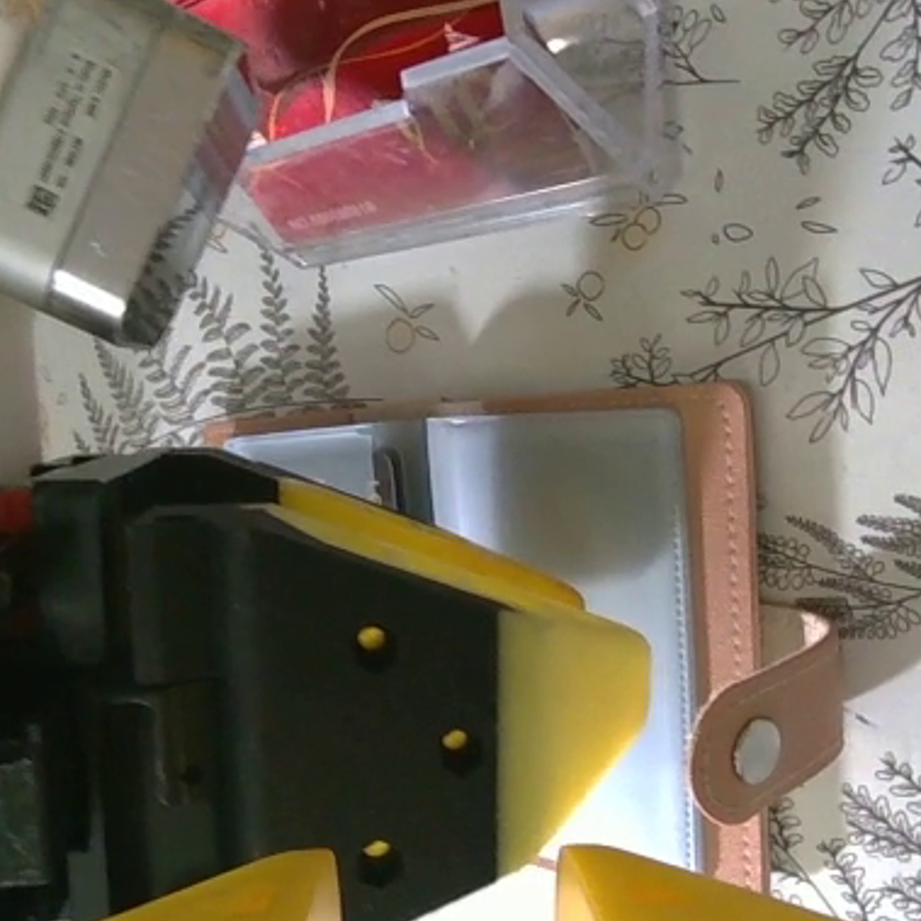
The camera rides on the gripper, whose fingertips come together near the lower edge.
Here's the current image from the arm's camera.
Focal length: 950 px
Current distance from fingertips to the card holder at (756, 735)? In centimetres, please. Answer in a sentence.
From the end effector fingertips to the card holder it is 6.4 cm.

